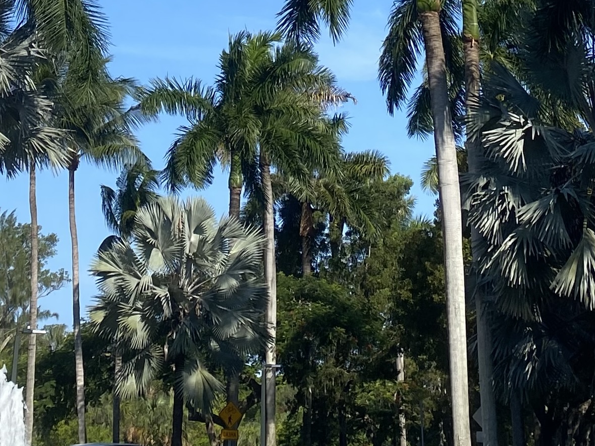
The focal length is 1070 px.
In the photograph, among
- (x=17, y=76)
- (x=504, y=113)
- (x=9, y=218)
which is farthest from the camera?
(x=9, y=218)

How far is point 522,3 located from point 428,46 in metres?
2.40

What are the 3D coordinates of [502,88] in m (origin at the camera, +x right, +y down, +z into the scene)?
(4.52, -2.97, 23.35)

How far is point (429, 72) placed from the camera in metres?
22.8

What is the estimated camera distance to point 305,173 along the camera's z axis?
38.3 m

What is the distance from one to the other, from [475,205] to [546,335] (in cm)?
325

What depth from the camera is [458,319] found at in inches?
846

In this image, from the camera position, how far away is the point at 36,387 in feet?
196

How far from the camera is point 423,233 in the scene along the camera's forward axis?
38645 mm

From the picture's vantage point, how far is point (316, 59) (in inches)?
1587

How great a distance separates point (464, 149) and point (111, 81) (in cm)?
1503

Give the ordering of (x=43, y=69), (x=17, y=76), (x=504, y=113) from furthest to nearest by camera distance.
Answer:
1. (x=43, y=69)
2. (x=17, y=76)
3. (x=504, y=113)

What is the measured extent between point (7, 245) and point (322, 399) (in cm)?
3023

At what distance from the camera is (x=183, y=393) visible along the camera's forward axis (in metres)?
33.9

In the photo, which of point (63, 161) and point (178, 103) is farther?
point (178, 103)

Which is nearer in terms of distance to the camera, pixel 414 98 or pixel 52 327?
pixel 414 98

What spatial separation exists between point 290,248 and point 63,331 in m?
30.2

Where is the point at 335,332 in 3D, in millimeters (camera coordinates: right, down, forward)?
(1555, 4437, 43780)

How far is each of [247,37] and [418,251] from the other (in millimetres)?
9992

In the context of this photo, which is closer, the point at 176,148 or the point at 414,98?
the point at 414,98

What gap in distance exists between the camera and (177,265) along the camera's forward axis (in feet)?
115

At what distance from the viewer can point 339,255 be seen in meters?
54.8

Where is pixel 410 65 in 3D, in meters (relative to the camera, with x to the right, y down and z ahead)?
(2.97, -4.14, 27.95)
